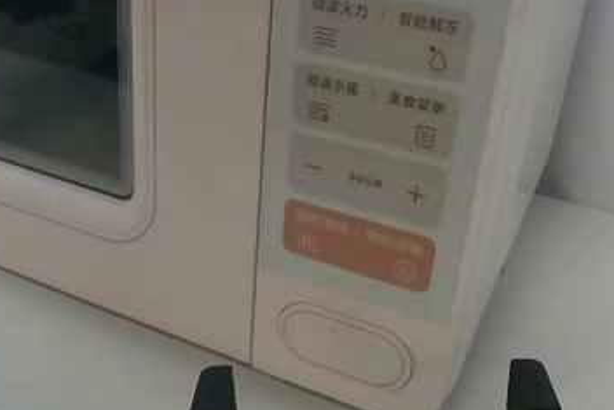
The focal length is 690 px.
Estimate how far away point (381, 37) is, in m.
0.22
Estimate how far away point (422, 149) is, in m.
0.23
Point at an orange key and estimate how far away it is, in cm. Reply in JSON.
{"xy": [358, 243], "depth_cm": 25.0}
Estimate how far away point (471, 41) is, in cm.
21.0
